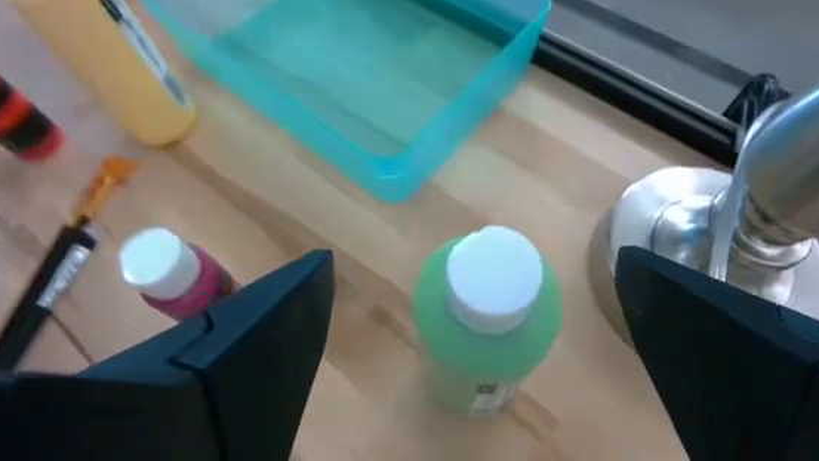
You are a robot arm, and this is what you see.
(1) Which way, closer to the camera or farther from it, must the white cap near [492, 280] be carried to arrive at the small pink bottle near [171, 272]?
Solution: Farther
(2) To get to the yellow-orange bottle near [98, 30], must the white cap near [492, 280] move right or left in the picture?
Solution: Left
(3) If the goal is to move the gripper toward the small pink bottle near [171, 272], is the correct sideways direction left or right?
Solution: Left
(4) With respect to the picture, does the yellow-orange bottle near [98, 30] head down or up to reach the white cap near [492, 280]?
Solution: Down
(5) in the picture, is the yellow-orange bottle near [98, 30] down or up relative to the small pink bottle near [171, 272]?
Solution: Up
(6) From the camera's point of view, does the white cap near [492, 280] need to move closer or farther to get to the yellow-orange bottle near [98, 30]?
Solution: Farther
